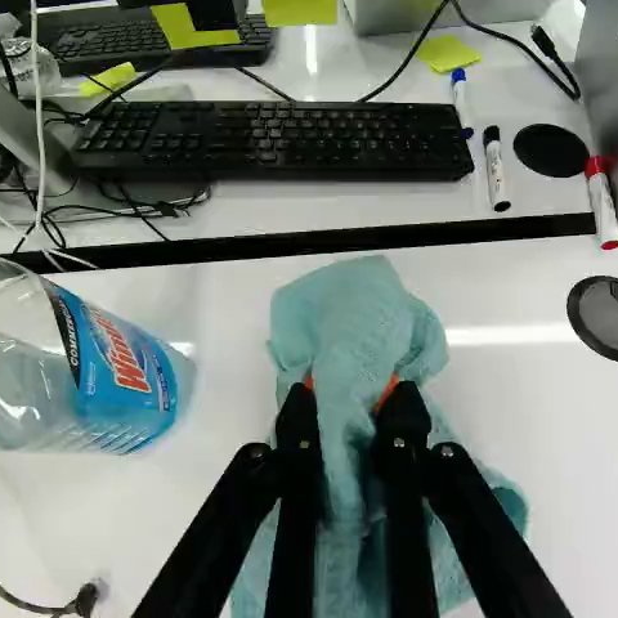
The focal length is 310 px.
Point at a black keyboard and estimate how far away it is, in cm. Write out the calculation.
Position in the image: (192, 140)
Edge pixels: (79, 141), (465, 141)
Apparent span = 465 - 79 = 386 px
True span ~ 42.1 cm
Distance = focal length * true span / apparent span = 310 * 42.1 / 386 = 33.8 cm
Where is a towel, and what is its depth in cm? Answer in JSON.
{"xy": [346, 325], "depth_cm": 13.0}
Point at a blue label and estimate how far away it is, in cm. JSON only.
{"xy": [121, 367], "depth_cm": 20.3}
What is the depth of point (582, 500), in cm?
23.5
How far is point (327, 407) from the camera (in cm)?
11.6
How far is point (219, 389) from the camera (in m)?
0.270
